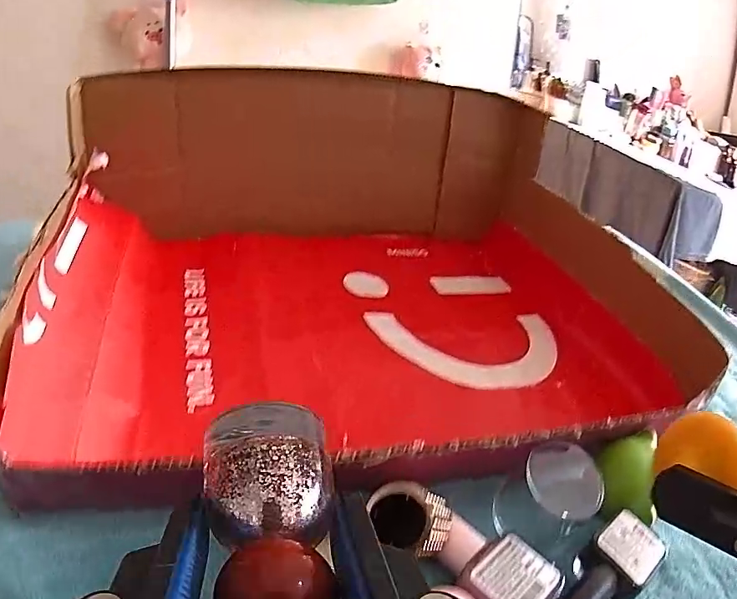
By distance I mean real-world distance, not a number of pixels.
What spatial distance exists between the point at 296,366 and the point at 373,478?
0.097m

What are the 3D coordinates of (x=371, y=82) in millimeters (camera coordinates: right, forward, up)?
(8, 371, 166)

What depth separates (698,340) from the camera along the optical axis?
0.857 ft

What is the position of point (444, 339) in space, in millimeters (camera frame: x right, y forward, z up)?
(48, 320, -24)

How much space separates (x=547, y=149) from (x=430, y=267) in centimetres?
135.7

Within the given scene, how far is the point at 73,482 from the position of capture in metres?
0.150

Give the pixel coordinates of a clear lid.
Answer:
(562, 482)

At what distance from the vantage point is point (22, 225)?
39.6cm

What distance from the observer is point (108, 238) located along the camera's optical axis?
31.2cm

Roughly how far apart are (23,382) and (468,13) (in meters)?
1.614

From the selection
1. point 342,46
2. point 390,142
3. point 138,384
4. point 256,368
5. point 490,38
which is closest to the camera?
point 138,384

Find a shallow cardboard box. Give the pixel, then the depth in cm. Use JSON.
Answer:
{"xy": [313, 160], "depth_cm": 39.1}

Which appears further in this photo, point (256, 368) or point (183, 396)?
point (256, 368)

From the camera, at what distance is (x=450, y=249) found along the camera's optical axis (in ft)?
1.471

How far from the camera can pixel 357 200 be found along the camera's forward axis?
418 millimetres

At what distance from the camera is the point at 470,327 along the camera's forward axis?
13.44 inches

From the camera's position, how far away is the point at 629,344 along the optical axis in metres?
0.315

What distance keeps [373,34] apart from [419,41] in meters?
0.146

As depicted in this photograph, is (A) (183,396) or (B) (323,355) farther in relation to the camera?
(B) (323,355)
